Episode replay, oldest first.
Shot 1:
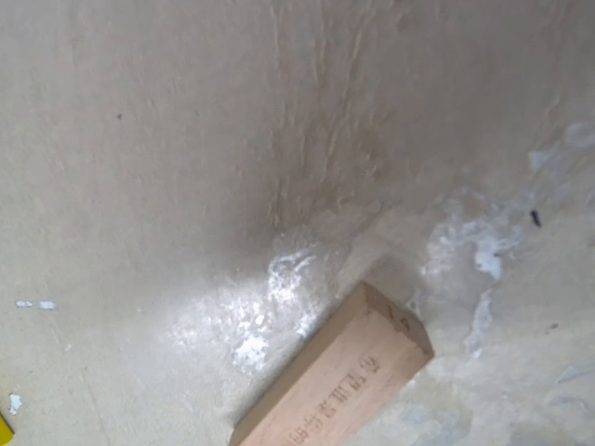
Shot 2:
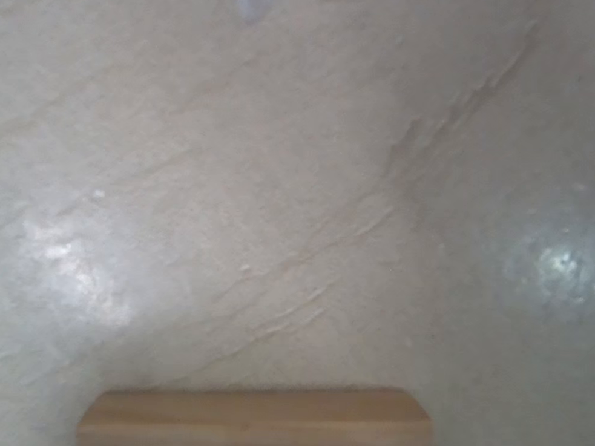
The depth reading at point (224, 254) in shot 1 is 5.0 inches.
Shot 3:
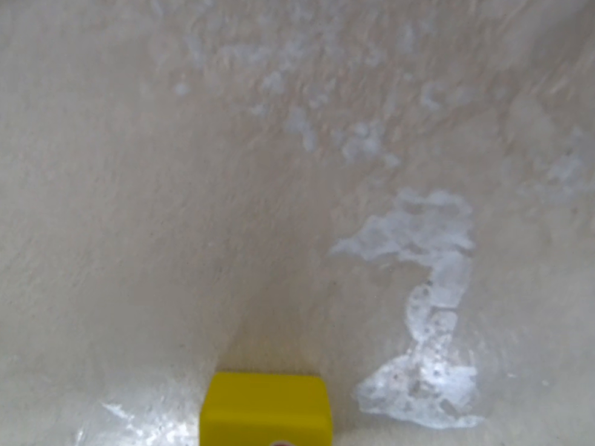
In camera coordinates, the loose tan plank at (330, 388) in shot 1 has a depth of 4.8 inches.
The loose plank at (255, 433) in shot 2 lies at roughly 3.2 inches from the camera.
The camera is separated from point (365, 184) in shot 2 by 3.8 inches.
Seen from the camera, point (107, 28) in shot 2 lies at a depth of 3.5 inches.
